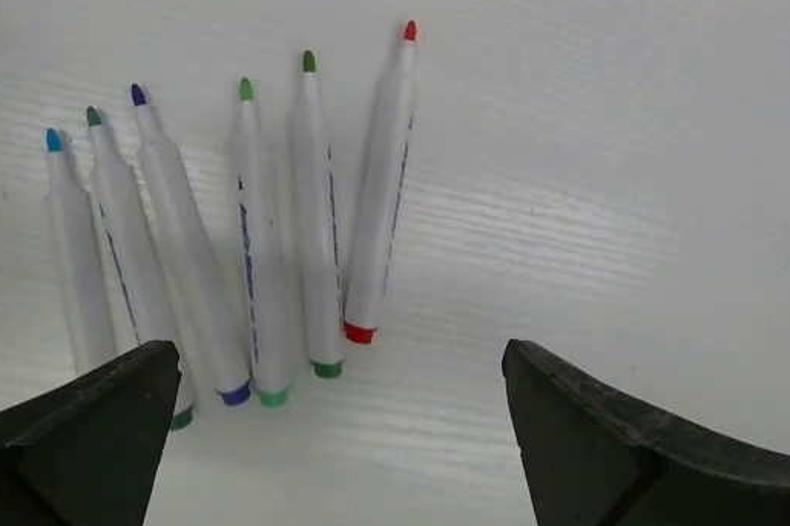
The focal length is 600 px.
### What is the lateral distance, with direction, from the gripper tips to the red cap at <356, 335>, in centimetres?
0.4 cm right

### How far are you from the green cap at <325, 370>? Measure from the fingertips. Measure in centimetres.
7.3 cm

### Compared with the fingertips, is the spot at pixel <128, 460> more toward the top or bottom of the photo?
bottom

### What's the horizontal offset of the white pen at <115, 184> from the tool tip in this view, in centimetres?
7.6 cm left

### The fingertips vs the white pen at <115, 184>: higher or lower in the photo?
lower

